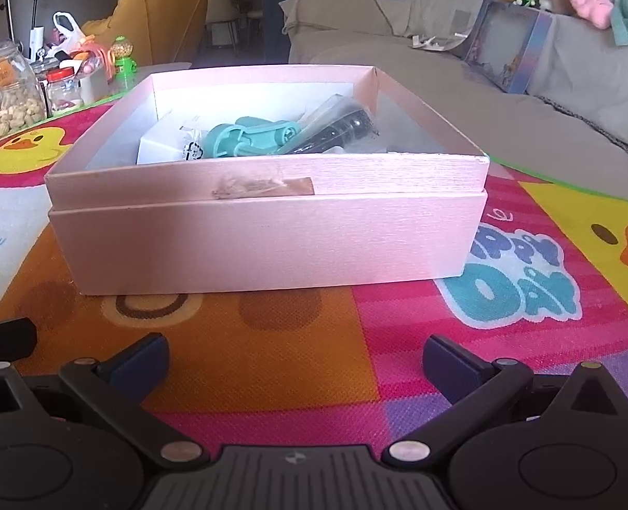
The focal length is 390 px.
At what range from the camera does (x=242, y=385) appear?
14.4cm

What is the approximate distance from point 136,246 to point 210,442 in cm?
9.0

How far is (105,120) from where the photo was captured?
196mm

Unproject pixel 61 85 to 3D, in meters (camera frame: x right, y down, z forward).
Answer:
(-0.538, -0.362, 0.642)

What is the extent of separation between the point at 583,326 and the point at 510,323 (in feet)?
0.185

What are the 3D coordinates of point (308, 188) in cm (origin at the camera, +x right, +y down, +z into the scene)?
(-0.2, -2.7, 15.5)

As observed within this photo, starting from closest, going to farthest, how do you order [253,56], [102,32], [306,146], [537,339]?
1. [537,339]
2. [306,146]
3. [102,32]
4. [253,56]

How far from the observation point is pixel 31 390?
0.067 metres

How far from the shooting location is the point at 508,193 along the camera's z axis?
304 millimetres

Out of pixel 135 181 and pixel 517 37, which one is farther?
pixel 517 37

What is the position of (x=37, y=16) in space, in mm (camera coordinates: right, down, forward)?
(-2369, -2062, 2214)

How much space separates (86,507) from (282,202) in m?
0.133

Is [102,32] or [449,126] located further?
[102,32]

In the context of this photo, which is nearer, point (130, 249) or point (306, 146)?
point (130, 249)

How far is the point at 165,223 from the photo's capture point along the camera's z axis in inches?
6.08

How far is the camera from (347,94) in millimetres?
320

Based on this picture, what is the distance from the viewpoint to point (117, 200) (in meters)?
0.146

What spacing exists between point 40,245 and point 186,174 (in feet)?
0.468

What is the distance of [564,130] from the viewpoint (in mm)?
640

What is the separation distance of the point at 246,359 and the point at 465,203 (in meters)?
0.119

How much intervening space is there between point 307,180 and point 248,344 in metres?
0.073

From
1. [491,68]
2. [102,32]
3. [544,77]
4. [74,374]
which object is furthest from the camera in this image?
[102,32]

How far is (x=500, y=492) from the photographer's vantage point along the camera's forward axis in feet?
0.139
